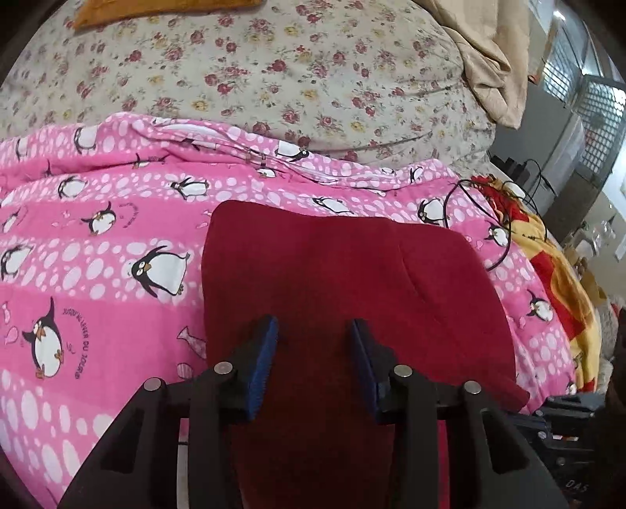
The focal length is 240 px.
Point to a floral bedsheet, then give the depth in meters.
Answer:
(294, 70), 0.306 meters

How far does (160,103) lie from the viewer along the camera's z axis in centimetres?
23.9

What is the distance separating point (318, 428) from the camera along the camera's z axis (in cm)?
8.2

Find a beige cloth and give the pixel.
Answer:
(488, 51)

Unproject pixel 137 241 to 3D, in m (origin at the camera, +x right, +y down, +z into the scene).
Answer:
(-0.149, -0.018, 0.164)

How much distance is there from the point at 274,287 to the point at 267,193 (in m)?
0.18

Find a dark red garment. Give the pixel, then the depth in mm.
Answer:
[344,282], 141 mm

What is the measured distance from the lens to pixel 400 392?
6.8 cm

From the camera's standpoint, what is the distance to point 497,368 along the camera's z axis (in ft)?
0.35

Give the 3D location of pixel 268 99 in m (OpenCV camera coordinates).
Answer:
(-0.069, -0.251, 0.303)

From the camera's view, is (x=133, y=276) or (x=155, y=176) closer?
(x=133, y=276)

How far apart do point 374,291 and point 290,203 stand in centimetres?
17.1

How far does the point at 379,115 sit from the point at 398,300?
0.39 metres

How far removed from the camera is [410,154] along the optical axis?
409 millimetres

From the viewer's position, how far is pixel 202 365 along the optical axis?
0.367 feet

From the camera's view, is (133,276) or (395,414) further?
(133,276)

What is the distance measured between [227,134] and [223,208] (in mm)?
176

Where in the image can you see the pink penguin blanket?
[98, 274]

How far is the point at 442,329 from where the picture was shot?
0.13 meters

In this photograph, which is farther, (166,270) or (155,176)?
(155,176)

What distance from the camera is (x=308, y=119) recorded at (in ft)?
1.08
